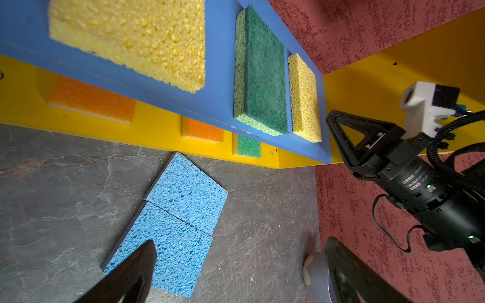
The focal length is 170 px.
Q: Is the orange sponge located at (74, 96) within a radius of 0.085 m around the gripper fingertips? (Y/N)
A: N
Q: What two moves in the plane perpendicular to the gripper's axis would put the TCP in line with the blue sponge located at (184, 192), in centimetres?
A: 8.1 left, 7.8 down
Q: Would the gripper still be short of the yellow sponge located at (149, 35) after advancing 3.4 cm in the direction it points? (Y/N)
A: Y
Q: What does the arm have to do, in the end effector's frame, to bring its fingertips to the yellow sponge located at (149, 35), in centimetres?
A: 5.1 left, 9.9 up, 5.5 forward
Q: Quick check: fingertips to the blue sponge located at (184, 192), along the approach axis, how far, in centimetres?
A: 14.2
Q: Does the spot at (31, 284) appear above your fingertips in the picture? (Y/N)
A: N
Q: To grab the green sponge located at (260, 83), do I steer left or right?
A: right
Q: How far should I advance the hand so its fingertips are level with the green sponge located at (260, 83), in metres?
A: 0.118
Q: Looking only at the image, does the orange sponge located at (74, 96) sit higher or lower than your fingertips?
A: higher
